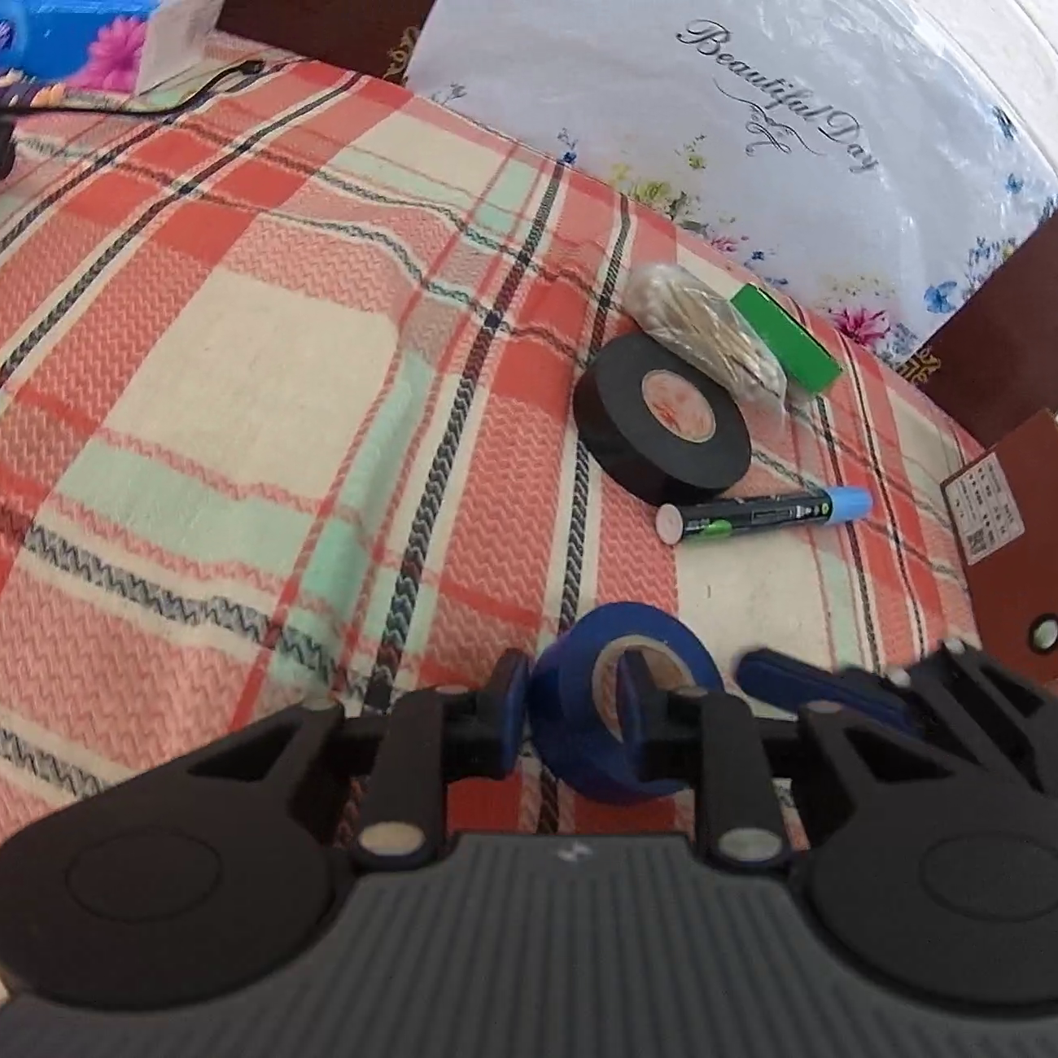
For my depth test, please say which of the black tape roll and the brown box near column 1057, row 563 is the farther object.
Answer:
brown box
For my depth test, please say which of the plaid cloth and the blue cap is the farther object.
Answer:
blue cap
Judging by the image, how wide do you think the black tape roll is (inches)? Leave out the unit.
Answer:
2.9
